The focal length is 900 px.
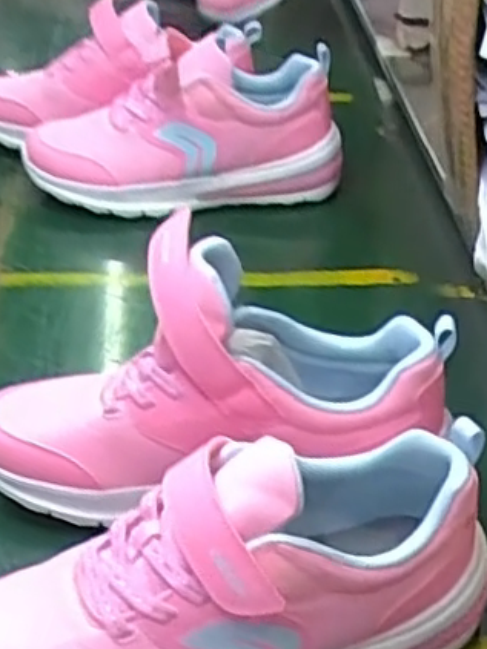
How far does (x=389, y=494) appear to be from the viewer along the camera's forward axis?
0.450m

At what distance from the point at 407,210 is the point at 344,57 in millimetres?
270

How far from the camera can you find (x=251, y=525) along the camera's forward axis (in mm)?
368

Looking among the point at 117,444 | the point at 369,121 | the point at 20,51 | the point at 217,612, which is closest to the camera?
the point at 217,612

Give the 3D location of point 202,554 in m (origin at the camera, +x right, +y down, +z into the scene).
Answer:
(-0.017, 0.095, 0.367)

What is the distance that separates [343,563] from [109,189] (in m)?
0.457

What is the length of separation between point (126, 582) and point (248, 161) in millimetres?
449

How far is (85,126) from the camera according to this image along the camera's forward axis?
0.766 meters

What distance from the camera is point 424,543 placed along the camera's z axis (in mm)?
388

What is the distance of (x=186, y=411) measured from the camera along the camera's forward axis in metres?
0.466

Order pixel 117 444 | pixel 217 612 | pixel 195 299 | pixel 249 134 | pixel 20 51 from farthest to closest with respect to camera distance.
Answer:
pixel 20 51 → pixel 249 134 → pixel 117 444 → pixel 195 299 → pixel 217 612

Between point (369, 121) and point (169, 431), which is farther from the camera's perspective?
point (369, 121)

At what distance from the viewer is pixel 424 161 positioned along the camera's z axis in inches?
32.07

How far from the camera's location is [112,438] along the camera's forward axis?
0.482m

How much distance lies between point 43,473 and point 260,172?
36.4cm

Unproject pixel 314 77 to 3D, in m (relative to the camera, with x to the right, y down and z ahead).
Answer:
(0.057, -0.197, 0.740)

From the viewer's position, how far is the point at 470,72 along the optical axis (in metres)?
0.558

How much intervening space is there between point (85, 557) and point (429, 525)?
155mm

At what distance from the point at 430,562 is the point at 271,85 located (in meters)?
0.494

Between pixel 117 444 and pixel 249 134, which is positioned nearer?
pixel 117 444

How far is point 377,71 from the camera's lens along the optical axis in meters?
0.978

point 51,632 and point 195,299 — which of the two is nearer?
point 51,632

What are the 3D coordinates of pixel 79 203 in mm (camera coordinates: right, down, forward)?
(-134, -98, 764)
